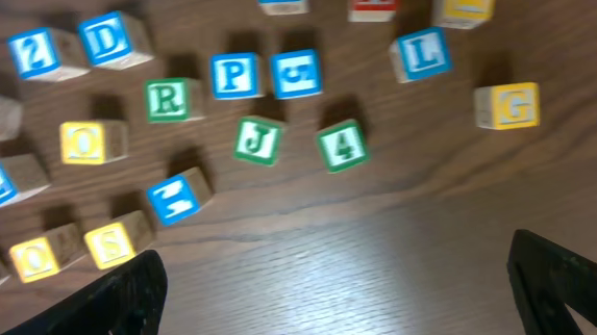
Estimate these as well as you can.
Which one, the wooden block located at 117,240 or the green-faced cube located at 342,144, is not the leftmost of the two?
the green-faced cube
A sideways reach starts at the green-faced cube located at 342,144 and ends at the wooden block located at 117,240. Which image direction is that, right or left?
left
